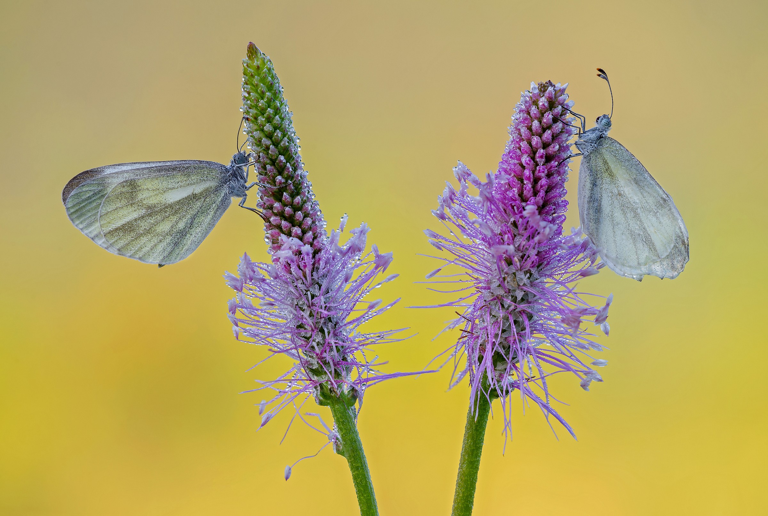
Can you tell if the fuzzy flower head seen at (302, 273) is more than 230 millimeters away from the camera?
nope
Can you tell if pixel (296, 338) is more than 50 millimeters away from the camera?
yep
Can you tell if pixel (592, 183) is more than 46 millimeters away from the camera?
yep
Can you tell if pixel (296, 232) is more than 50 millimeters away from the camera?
yep
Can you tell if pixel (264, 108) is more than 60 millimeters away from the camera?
yep
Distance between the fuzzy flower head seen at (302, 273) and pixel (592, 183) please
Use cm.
4 centimeters
